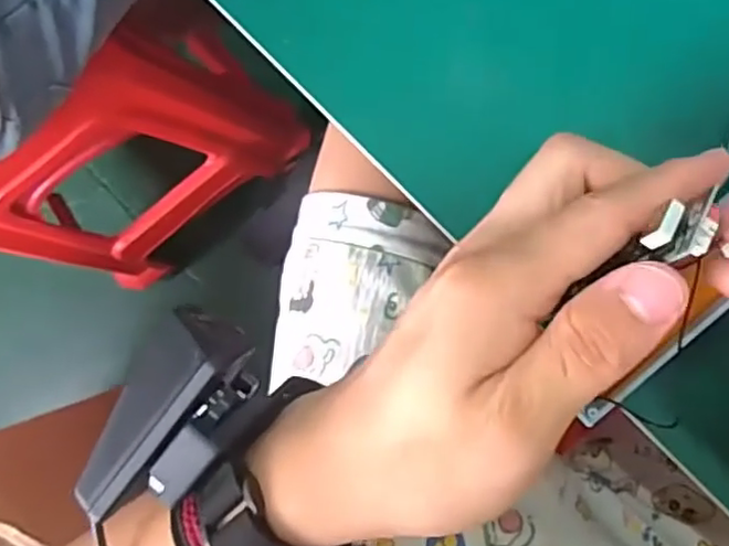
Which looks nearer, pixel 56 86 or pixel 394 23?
pixel 394 23

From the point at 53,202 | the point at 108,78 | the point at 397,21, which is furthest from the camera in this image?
the point at 53,202

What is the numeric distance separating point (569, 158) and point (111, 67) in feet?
1.792

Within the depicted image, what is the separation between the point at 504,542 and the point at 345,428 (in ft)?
0.727

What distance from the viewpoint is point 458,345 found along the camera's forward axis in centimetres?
17.8

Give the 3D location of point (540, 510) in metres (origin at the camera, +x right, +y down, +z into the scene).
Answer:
(0.103, 0.138, 0.397)

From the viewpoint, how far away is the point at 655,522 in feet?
1.398

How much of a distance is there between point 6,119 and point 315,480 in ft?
1.565

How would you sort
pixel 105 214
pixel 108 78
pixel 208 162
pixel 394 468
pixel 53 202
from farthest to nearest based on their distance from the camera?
pixel 105 214 → pixel 53 202 → pixel 208 162 → pixel 108 78 → pixel 394 468

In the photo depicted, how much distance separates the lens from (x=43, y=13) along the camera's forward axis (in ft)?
1.733

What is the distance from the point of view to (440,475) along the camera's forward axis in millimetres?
185

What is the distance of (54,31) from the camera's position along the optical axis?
54.3cm

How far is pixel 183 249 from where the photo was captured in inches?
42.17

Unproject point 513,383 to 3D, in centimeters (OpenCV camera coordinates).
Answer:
(3.9, 2.8, 17.5)

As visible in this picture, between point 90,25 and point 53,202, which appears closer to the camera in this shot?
point 90,25

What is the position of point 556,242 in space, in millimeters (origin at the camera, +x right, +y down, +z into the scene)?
(53, -9, 182)

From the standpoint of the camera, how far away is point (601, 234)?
184 mm

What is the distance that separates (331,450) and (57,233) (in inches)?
28.51

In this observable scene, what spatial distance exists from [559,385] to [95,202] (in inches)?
43.80

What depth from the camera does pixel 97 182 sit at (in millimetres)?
1150

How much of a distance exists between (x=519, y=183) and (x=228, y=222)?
0.899 metres

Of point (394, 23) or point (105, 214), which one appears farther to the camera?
point (105, 214)

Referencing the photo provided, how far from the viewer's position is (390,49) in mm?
294
